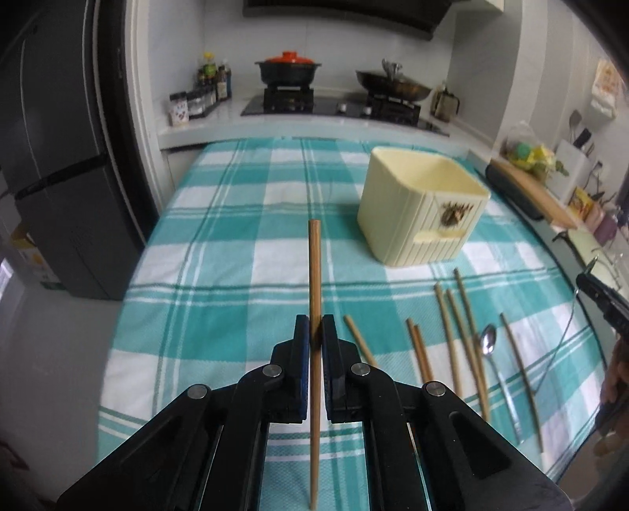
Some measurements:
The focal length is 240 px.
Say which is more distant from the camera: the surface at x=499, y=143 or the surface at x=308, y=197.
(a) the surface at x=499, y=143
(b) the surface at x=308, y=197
a
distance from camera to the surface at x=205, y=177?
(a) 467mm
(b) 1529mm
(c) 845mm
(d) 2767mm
a
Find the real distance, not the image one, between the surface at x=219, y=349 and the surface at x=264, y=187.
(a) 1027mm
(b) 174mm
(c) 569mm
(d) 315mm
d
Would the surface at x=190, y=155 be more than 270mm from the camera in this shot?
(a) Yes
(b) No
a
